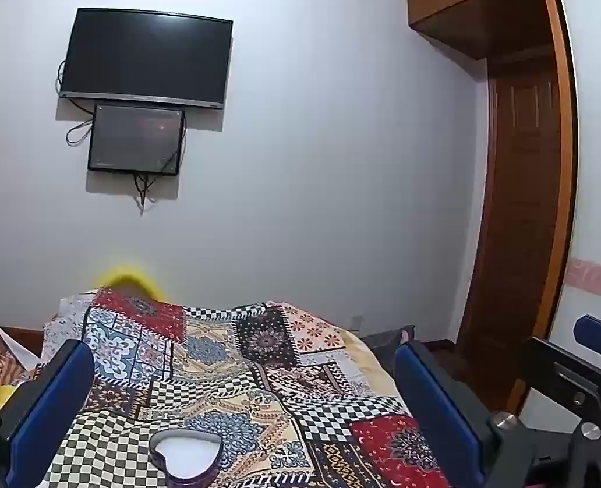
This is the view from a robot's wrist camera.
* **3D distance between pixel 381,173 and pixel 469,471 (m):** 1.92
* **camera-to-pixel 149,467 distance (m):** 0.38
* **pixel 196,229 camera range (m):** 1.57
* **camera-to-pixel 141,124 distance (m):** 1.32
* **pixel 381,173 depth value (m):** 1.90
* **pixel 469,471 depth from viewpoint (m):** 0.07
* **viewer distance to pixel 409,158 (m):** 1.95
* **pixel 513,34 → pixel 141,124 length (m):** 2.08
